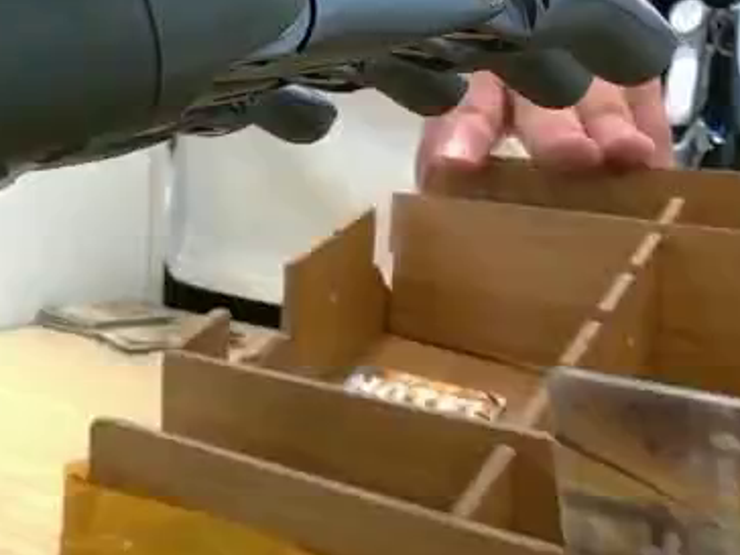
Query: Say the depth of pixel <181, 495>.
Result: 19 centimeters
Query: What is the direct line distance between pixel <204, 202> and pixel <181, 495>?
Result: 55 centimeters
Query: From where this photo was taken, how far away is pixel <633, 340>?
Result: 23 centimeters
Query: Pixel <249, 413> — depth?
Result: 21 centimeters
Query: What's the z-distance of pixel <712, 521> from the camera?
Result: 12 centimeters
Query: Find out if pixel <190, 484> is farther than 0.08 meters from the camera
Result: Yep
